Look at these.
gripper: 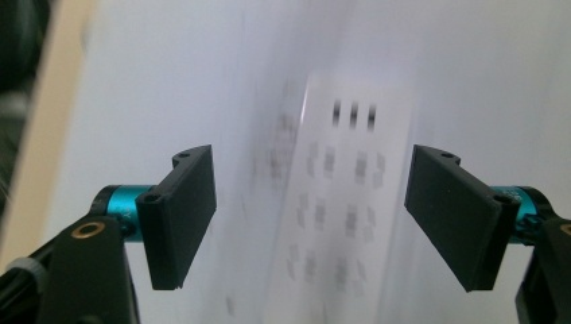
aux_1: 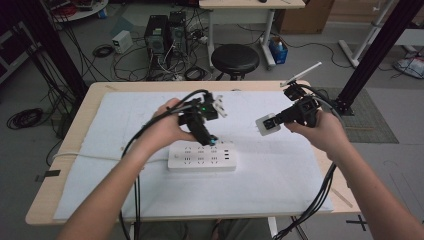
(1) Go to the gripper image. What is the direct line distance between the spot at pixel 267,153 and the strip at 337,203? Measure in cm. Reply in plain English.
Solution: Best guess: 9.0 cm.
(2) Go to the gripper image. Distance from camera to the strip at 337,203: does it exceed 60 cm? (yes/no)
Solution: no
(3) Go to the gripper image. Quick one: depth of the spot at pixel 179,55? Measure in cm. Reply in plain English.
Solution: It's 33.8 cm away.
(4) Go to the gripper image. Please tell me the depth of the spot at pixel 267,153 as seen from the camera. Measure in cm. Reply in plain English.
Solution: Approximately 29.1 cm.
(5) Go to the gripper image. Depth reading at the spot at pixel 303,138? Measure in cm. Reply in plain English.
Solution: The spot at pixel 303,138 sits about 25.4 cm away.
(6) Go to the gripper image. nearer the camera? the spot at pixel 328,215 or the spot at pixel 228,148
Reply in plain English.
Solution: That's the spot at pixel 328,215.
